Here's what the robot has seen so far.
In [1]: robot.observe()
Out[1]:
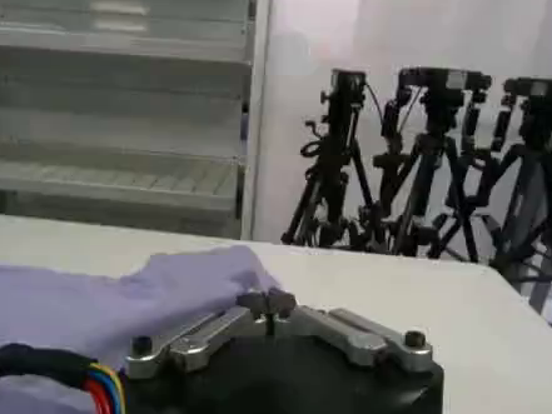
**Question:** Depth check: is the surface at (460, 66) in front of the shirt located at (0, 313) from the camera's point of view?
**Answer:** no

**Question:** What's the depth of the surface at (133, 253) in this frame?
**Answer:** approximately 2.0 feet

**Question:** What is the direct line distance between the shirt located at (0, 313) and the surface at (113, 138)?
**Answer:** approximately 3.4 feet

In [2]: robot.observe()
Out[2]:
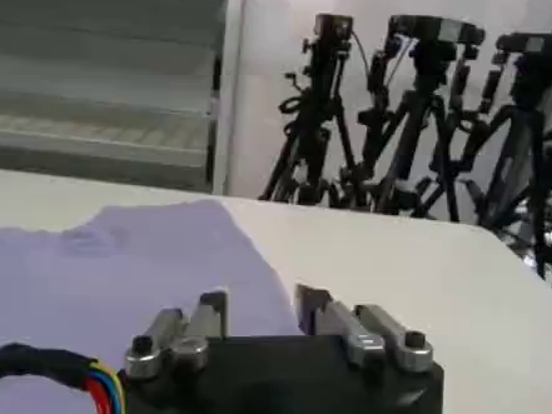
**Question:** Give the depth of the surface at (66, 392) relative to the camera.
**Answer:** approximately 0.8 feet

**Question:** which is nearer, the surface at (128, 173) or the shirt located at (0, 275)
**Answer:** the shirt located at (0, 275)

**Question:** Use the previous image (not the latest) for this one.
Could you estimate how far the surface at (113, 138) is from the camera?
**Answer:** approximately 4.6 feet

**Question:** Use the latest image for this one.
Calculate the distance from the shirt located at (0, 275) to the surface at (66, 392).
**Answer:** approximately 0.5 feet

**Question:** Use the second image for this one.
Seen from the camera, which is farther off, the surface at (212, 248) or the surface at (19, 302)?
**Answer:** the surface at (212, 248)

